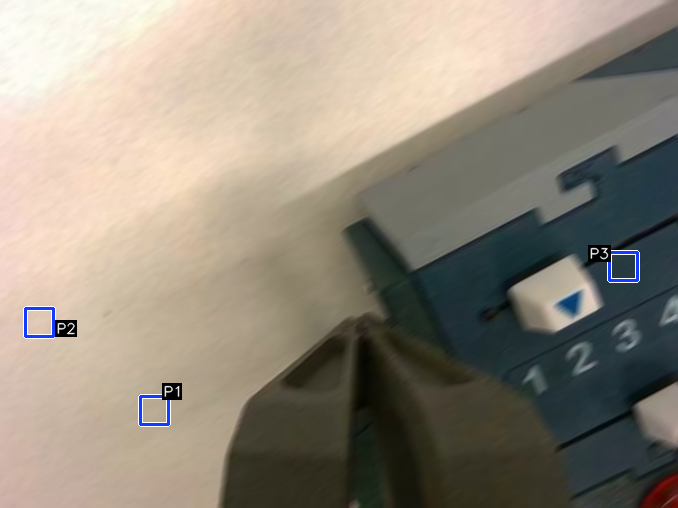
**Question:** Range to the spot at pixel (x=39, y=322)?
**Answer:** around 19.9 centimetres

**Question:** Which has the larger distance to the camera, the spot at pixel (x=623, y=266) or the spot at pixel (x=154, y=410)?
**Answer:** the spot at pixel (x=154, y=410)

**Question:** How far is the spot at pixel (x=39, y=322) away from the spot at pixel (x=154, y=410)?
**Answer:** around 6.5 centimetres

